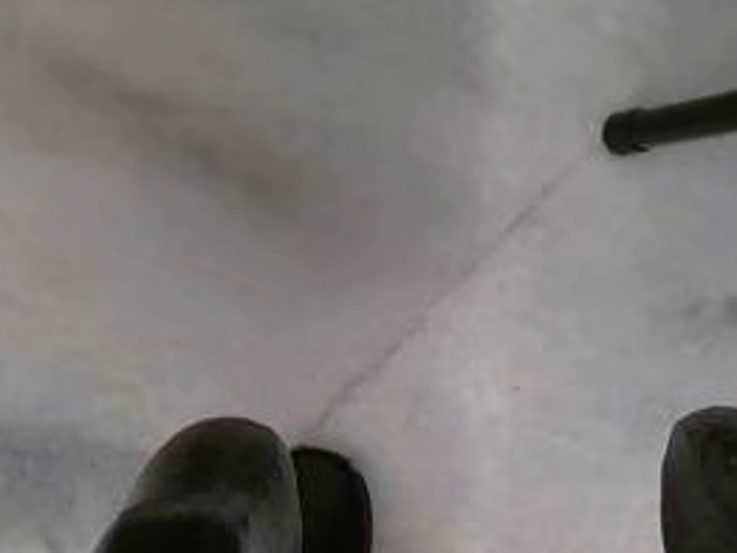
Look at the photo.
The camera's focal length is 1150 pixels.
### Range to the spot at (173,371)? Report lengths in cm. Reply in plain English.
The photo places the spot at (173,371) at a depth of 64.9 centimetres.

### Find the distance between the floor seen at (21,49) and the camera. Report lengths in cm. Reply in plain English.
Relative to the camera, the floor seen at (21,49) sits at a depth of 67.0 centimetres.

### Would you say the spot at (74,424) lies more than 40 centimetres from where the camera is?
Yes

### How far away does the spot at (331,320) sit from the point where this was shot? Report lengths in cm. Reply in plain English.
The range from the camera to the spot at (331,320) is 64.9 centimetres.

